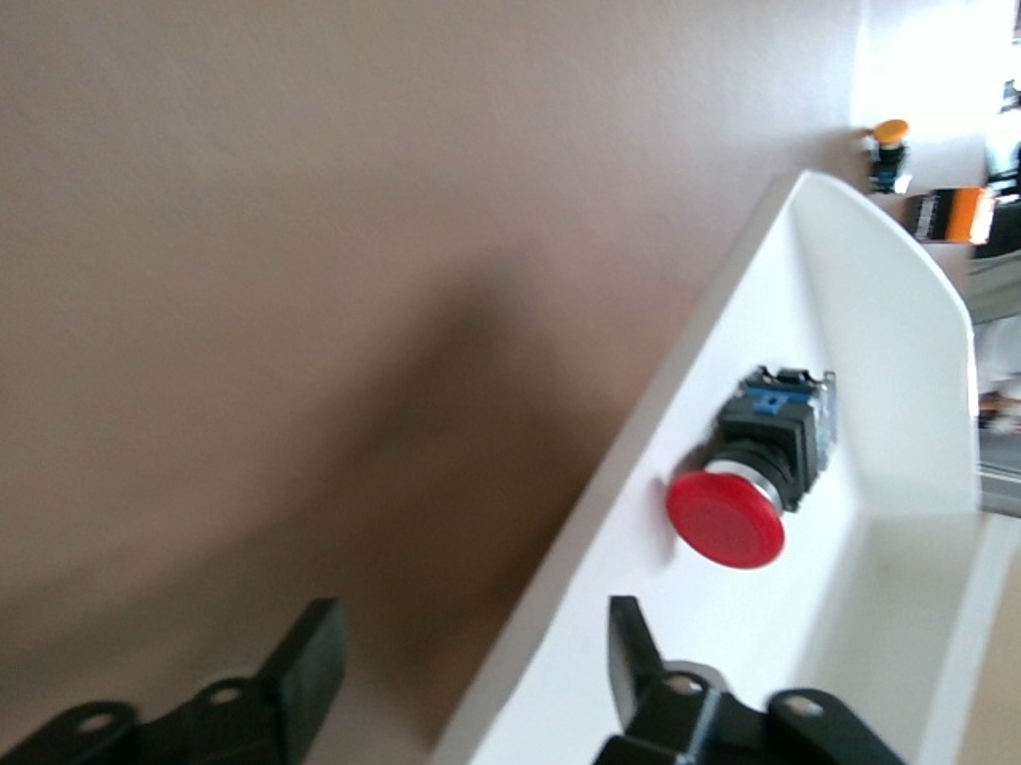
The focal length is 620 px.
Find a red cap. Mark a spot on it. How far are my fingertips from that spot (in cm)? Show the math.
Where the fingertips would meet: pixel (476, 622), depth: about 16.4 cm
Red cap: pixel (718, 510), depth: about 19.1 cm
Forward = object depth - fingertip depth = 19.1 - 16.4 = 2.7 cm
Right of the fingertips: about 7.3 cm
Down from the fingertips: about -2.5 cm
Distance = sqrt(forward^2 + right^2 + down^2) = sqrt(2.7^2 + 7.3^2 + (-2.5)^2) = 8.2 cm
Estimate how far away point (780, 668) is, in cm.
30.2
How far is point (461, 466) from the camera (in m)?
0.335
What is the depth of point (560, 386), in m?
0.384
